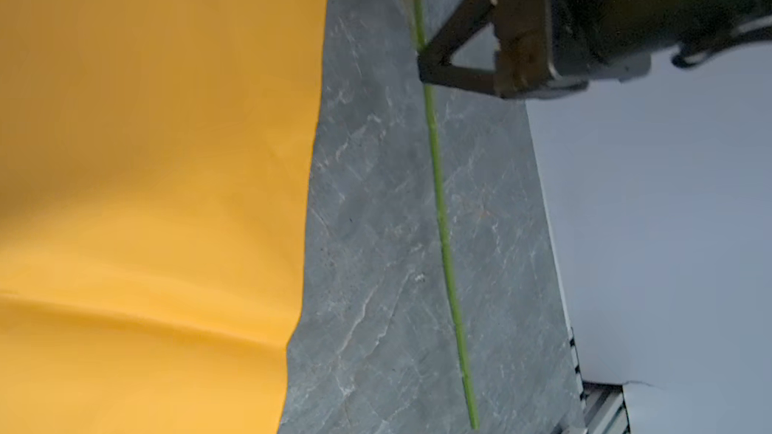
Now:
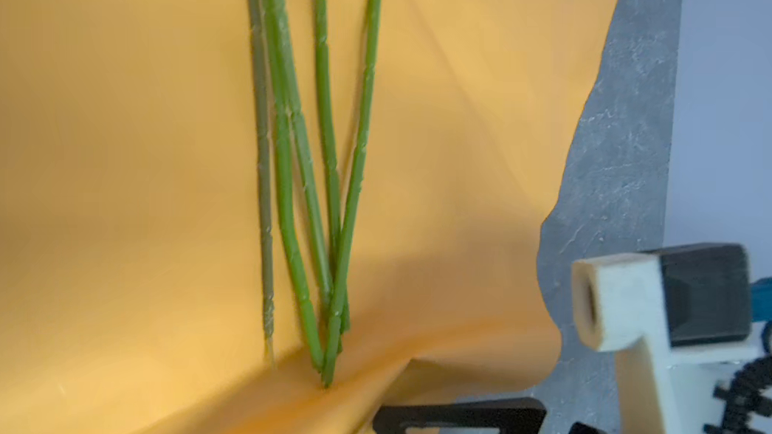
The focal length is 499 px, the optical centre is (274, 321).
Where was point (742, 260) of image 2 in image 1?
moved
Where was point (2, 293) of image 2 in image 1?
out of view
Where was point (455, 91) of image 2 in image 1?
[0, 322]
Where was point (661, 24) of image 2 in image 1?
out of view
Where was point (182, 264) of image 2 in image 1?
out of view
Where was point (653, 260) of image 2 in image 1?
moved
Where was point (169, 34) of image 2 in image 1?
out of view
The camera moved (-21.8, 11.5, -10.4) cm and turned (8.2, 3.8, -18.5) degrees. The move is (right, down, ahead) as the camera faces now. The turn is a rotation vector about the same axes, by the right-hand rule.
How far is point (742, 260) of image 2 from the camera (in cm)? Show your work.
Same point in image 1: it moved, so can't triangulate
Depth ≈ 16.4 cm
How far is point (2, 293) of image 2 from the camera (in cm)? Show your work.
Same point in image 1: out of view, so can't triangulate
Depth ≈ 15.1 cm
